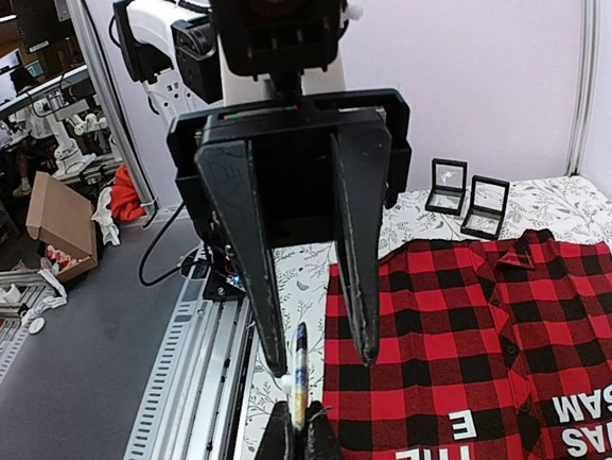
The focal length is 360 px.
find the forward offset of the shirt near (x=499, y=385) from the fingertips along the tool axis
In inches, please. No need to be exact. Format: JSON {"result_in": 7}
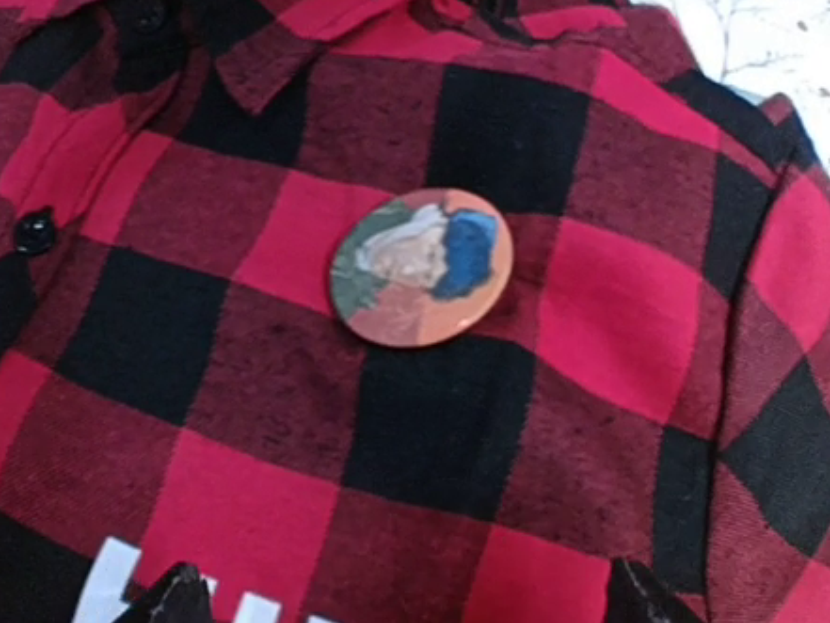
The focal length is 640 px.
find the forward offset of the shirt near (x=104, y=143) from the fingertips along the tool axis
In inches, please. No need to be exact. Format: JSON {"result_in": 4}
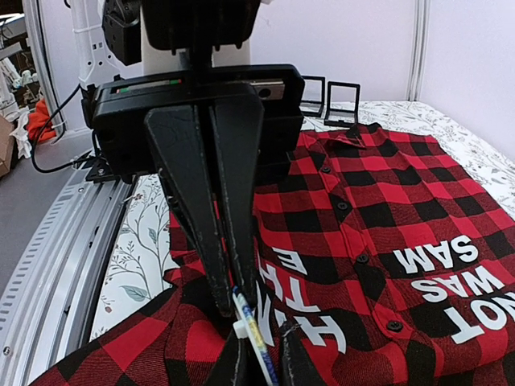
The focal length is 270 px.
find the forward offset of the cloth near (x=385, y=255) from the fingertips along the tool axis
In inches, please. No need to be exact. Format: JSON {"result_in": 5}
